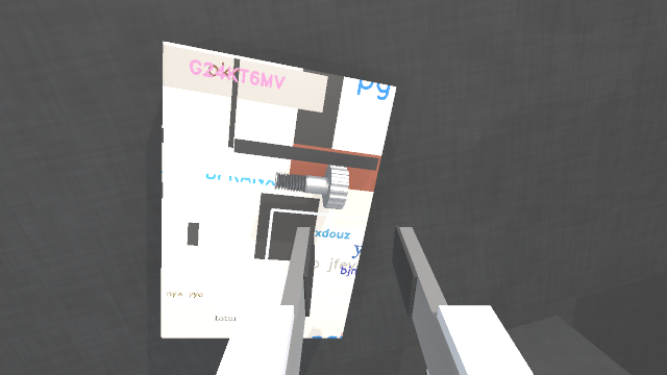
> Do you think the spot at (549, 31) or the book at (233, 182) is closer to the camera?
book at (233, 182)
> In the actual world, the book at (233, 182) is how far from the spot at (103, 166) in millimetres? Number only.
81
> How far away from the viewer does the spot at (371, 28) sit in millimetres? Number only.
177
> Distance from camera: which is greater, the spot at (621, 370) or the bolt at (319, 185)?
spot at (621, 370)
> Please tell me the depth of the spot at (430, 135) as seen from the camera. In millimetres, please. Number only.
205
